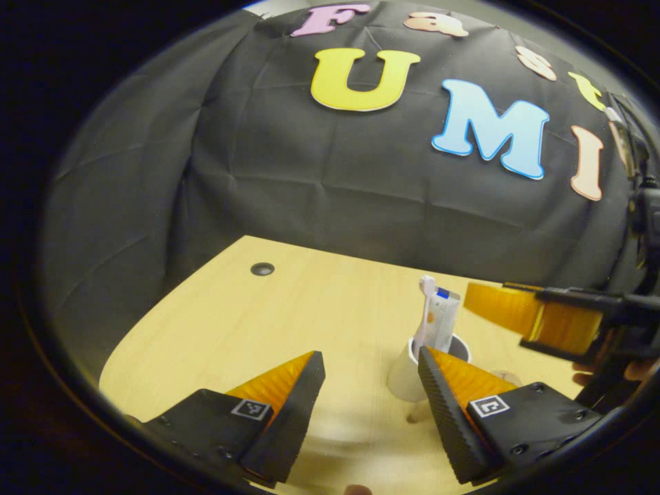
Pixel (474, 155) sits 49.3 cm from the camera.
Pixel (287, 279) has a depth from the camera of 49.3 cm.
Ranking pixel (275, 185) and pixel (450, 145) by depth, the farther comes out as pixel (275, 185).
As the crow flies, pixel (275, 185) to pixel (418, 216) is 46.4 cm.
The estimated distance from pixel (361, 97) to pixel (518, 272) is 85.7 cm.
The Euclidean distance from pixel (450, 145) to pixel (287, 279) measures 60.6 cm.
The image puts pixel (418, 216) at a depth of 60.9 cm.
